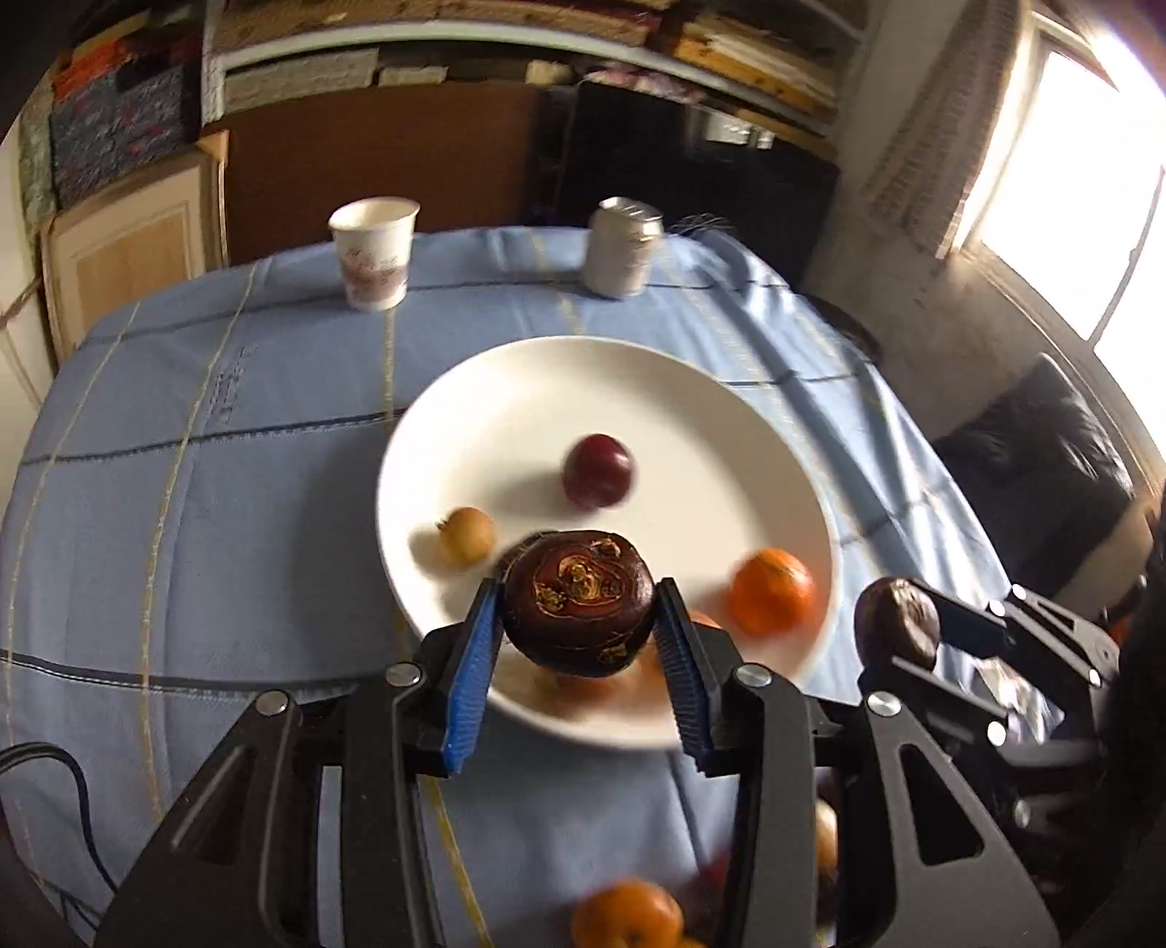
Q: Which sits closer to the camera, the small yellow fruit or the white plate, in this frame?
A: the small yellow fruit
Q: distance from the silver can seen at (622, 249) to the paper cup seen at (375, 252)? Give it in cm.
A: 21.7 centimeters
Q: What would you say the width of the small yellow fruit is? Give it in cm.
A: 2.7 centimeters
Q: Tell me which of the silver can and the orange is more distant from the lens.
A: the silver can
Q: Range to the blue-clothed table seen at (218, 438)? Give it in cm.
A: 23.0 centimeters
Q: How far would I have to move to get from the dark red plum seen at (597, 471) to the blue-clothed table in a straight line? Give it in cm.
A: 25.2 centimeters
